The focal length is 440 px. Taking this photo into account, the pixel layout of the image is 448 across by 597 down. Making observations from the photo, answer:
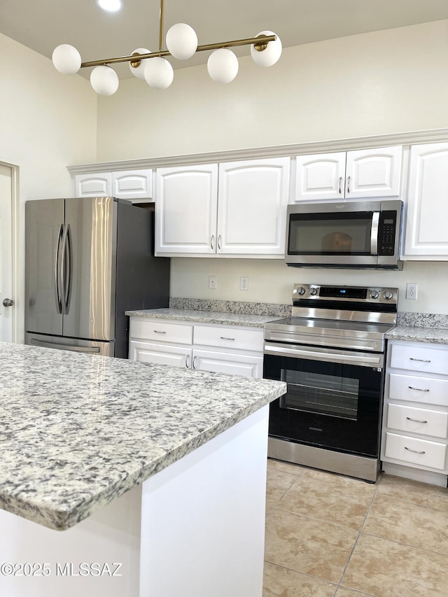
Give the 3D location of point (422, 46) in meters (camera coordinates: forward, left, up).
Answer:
(2.96, -1.32, 1.68)

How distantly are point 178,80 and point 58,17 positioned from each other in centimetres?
104

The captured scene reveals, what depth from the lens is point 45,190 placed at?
3.69 meters

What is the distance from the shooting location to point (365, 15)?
113 inches

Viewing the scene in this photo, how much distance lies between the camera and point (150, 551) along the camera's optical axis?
2.61ft

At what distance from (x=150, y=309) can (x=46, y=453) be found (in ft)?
9.45

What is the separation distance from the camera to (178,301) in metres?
3.83

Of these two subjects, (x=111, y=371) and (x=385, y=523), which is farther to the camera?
(x=385, y=523)

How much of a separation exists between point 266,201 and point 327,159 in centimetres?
49

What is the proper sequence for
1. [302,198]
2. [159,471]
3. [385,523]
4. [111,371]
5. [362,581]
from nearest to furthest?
[159,471]
[111,371]
[362,581]
[385,523]
[302,198]

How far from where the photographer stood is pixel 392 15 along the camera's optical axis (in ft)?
9.40

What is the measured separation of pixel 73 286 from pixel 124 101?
1868 millimetres

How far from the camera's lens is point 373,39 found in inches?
121

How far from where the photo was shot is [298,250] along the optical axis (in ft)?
9.82

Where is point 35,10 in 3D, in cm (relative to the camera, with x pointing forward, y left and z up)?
(296, 126, 192)

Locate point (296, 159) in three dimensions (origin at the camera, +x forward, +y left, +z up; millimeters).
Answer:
(3016, -492, 945)

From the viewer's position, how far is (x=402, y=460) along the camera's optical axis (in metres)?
2.60

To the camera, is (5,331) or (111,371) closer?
(111,371)

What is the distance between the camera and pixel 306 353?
273cm

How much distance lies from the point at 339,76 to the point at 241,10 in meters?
0.84

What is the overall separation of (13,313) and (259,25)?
2.80 m

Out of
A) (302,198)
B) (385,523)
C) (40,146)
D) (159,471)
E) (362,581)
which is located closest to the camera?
(159,471)
